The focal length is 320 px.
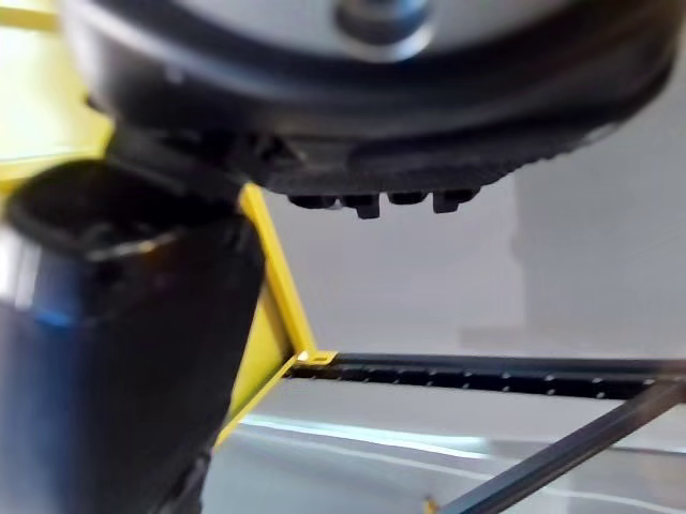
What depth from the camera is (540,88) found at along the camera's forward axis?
47 mm

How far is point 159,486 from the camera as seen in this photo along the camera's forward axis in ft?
0.21

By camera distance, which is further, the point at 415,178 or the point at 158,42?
the point at 415,178

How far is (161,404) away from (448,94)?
0.07m

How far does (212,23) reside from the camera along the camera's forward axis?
4.1 centimetres

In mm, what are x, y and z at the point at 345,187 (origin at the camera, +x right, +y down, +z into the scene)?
(-1, -17, 72)

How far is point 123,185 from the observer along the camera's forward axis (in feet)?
0.17

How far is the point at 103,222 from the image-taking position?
4.6 cm

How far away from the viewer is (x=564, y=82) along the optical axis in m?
0.05

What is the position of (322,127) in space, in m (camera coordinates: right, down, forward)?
(-0.004, -0.021, 0.050)

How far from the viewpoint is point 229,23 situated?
42 millimetres

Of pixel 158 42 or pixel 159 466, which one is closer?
pixel 158 42

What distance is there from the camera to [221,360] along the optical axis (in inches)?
2.64

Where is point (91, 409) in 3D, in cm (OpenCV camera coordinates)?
(-3.8, 2.1, 4.8)

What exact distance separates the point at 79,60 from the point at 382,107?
0.04 m

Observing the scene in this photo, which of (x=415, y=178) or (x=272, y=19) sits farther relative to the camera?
(x=415, y=178)

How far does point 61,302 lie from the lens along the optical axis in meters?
0.04

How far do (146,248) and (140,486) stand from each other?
47mm

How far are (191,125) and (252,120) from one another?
10 millimetres

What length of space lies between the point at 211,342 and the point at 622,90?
8.2 centimetres

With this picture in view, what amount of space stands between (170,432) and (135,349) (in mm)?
22
